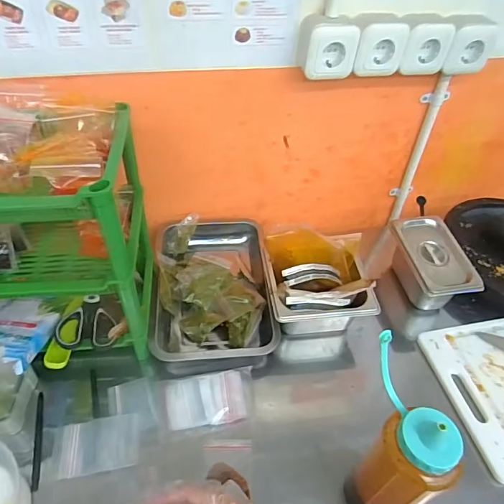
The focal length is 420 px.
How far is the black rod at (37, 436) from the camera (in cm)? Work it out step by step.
Endpoints: (42, 391), (34, 492)
Actual size ≈ 14.5 cm
Apparent size = √((42 − 34)² + (492 − 391)²) = 101 px
Depth = focal length × actual size / apparent size = 420 × 14.5 / 101 = 60.3 cm
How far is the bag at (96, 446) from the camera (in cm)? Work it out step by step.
Endpoints: (53, 454), (139, 437)
Actual size ≈ 12.3 cm
Apparent size = √((139 − 53)² + (454 − 437)²) = 88 px
Depth = focal length × actual size / apparent size = 420 × 12.3 / 88 = 58.7 cm
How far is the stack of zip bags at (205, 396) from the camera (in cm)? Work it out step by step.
Endpoints: (164, 407), (245, 394)
Actual size ≈ 12.4 cm
Apparent size = √((245 − 164)² + (407 − 394)²) = 82 px
Depth = focal length × actual size / apparent size = 420 × 12.4 / 82 = 63.5 cm
